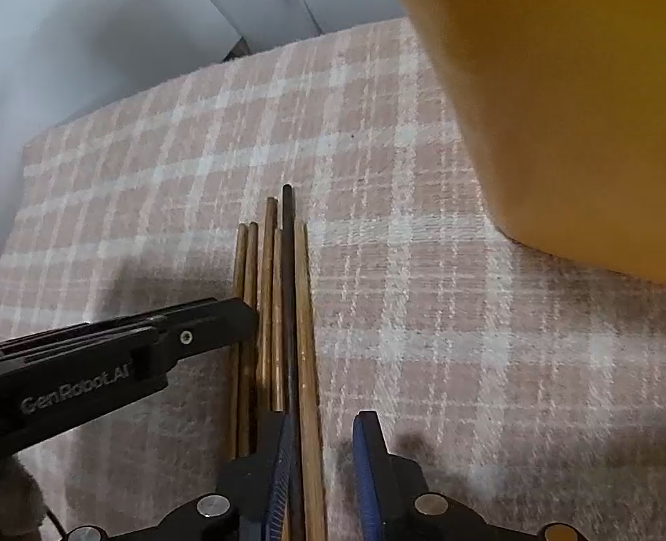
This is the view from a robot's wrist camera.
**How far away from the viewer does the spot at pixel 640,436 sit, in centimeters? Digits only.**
11.0

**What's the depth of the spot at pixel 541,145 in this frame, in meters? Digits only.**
0.083

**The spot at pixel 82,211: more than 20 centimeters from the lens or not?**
Yep

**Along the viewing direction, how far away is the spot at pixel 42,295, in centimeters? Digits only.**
27.1

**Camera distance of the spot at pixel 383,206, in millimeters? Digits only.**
180

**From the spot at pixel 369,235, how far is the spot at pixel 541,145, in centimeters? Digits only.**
10.1

